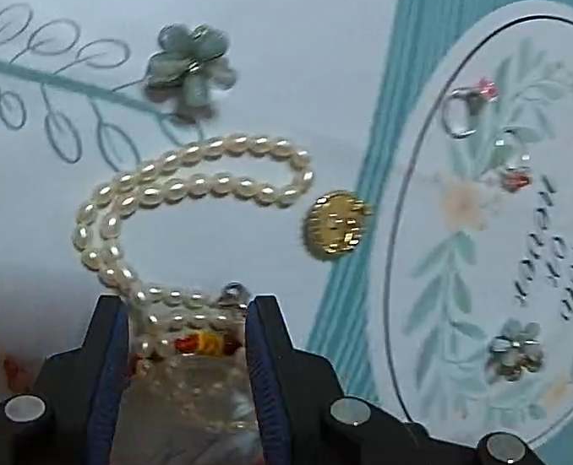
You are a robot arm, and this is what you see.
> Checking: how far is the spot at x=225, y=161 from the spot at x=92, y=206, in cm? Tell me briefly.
Looks like 3.7 cm.
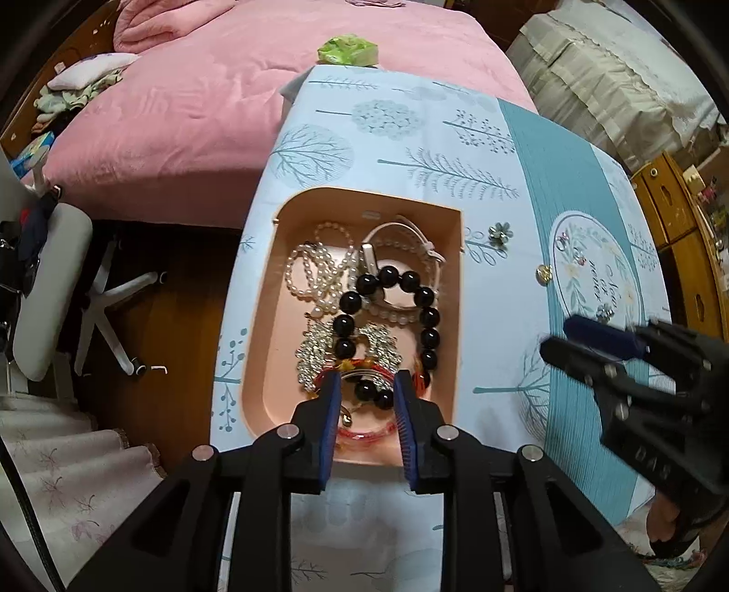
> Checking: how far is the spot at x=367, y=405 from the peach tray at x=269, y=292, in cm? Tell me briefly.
Looks like 10.4 cm.
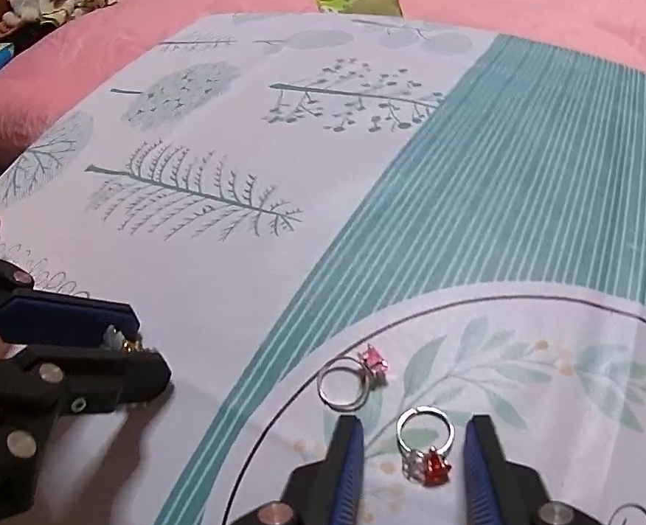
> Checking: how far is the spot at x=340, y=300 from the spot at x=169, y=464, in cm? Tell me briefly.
Looks like 8.1 cm.
